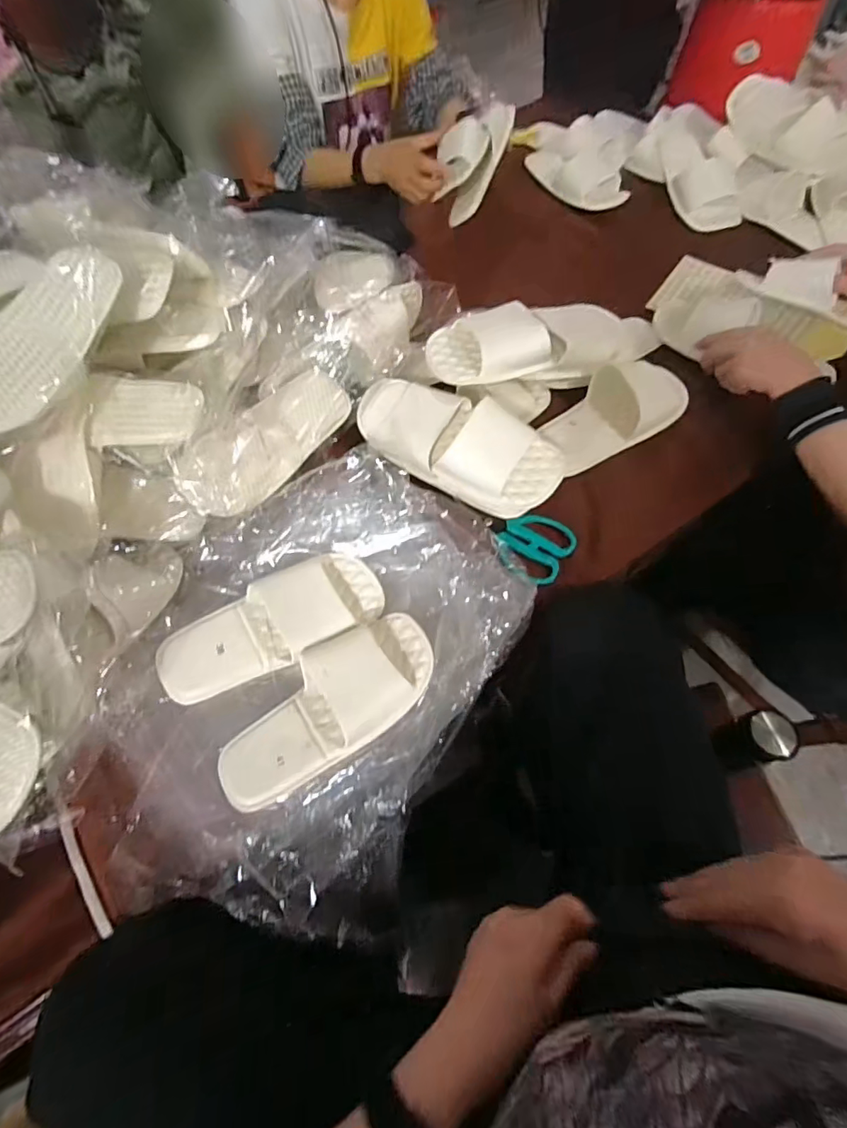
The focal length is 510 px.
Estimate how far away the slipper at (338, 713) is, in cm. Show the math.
Opposite edges: (220, 783), (426, 634)
Actual size across the line of sight ~ 24.8 cm
Size in pixels = sqrt((426 - 220)**2 + (783 - 634)**2) = 254 px
Distance from the camera = focal length * actual size / size in pixels = 510 * 24.8 / 254 = 49.8 cm
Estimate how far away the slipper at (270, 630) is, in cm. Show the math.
Opposite edges: (162, 686), (371, 569)
Actual size across the line of sight ~ 25.2 cm
Size in pixels = sqrt((371 - 162)**2 + (686 - 569)**2) = 240 px
Distance from the camera = focal length * actual size / size in pixels = 510 * 25.2 / 240 = 53.5 cm
